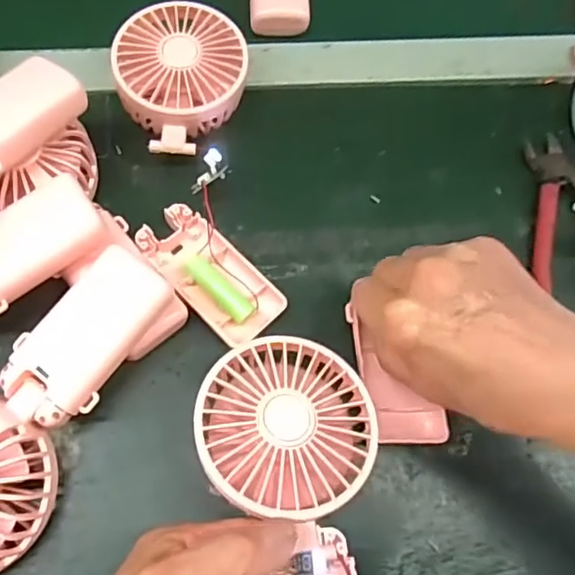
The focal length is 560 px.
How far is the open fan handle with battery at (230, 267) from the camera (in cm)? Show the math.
Opposite edges: (146, 224), (256, 337)
Real size ≈ 9.7 cm
Size in pixels = sqrt((256 - 146)^2 + (337 - 224)^2) = 158 px
Distance = focal length * real size / size in pixels = 560 * 9.7 / 158 = 34.4 cm
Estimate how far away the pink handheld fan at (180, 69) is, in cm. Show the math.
Opposite edges: (179, 0), (179, 154)
Real size ≈ 10.4 cm
Size in pixels = 154 - 0 = 154 px
Distance = focal length * real size / size in pixels = 560 * 10.4 / 154 = 37.8 cm
